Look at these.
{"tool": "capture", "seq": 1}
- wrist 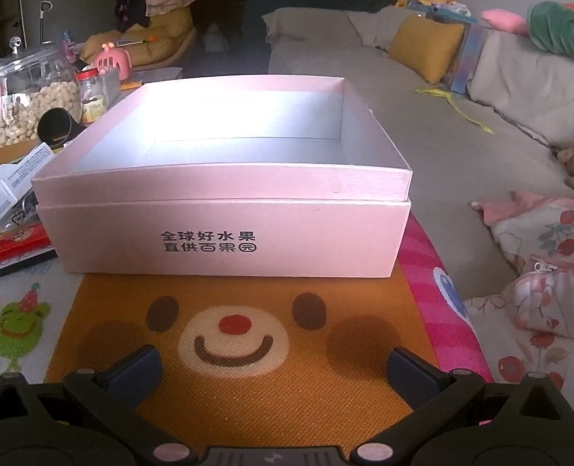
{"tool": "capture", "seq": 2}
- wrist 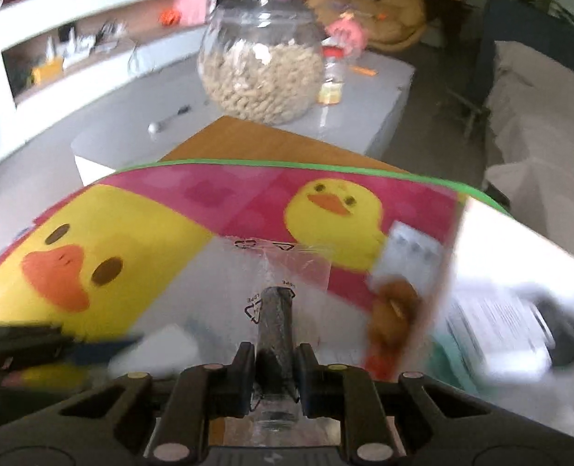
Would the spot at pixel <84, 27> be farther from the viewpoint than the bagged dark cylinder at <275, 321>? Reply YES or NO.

YES

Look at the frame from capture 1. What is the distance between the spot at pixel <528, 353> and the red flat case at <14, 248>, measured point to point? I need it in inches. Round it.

~15 inches

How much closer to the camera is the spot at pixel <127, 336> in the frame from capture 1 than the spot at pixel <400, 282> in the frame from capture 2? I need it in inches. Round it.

3 inches

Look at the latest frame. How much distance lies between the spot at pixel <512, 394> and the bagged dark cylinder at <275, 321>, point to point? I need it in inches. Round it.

~8 inches

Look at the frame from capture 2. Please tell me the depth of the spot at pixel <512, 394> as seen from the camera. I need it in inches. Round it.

~7 inches

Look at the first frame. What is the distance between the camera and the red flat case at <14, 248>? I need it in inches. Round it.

~7 inches

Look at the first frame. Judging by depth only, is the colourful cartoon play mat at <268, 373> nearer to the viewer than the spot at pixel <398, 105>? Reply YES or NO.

YES

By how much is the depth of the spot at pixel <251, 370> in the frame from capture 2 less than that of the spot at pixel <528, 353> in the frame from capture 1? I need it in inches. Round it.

4 inches

